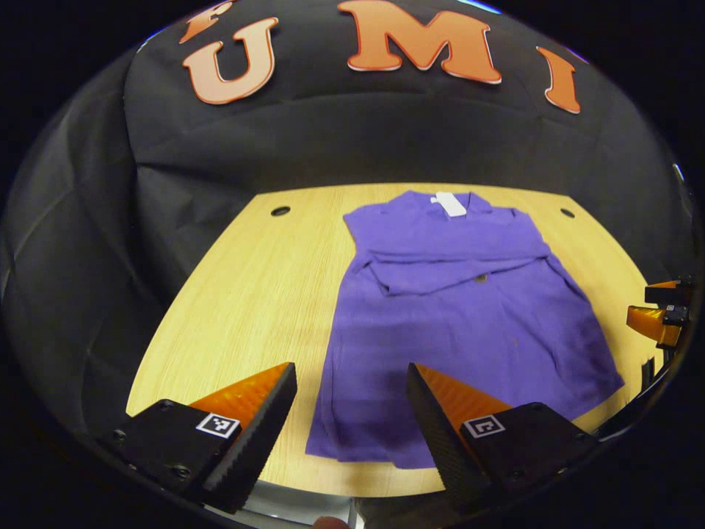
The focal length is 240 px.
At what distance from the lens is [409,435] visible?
0.588ft

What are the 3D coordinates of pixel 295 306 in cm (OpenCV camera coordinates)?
(-8.9, 7.3, 35.3)

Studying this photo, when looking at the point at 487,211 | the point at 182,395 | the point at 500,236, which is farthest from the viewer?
the point at 487,211

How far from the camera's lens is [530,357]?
0.221m

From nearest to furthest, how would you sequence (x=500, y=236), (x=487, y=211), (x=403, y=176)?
(x=500, y=236) < (x=487, y=211) < (x=403, y=176)

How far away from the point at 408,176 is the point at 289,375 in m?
0.689

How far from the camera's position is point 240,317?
0.345 meters

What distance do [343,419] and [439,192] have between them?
2.148 feet

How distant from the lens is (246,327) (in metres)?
0.327

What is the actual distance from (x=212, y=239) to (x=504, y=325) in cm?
97.6

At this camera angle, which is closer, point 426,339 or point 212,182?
point 426,339

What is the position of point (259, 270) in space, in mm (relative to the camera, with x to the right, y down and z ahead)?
(-183, 12, 437)

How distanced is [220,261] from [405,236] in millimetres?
406

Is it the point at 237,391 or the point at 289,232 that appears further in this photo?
the point at 289,232

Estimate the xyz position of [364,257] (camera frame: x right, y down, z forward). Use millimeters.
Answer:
(21, -14, 407)

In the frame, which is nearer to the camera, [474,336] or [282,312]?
[474,336]

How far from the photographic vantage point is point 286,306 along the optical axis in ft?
1.160

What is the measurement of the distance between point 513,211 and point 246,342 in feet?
2.150

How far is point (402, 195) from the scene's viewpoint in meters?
0.595

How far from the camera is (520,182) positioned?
591 mm

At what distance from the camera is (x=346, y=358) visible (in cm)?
27.1

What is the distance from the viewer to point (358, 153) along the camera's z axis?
601 mm

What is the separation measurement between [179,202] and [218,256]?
441mm
